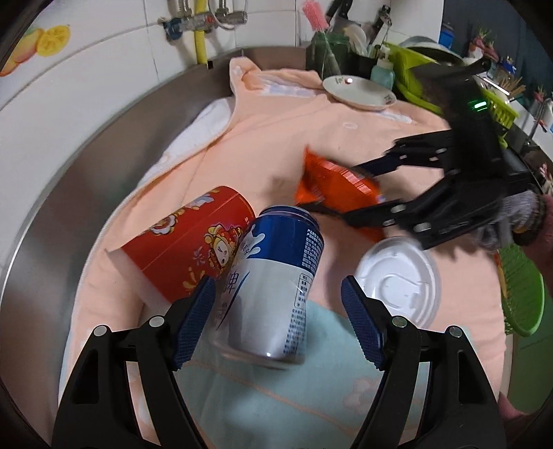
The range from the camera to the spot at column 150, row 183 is 0.219 meters.
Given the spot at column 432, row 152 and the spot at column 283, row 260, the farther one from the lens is the spot at column 432, row 152.
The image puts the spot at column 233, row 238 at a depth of 0.157 meters.
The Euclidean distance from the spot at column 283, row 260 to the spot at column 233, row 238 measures 0.048 meters.
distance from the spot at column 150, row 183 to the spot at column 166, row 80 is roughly 0.174 meters
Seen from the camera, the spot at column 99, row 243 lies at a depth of 0.160 meters.
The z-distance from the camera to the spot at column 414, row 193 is 0.247 meters.
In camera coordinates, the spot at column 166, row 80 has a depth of 0.241 meters.
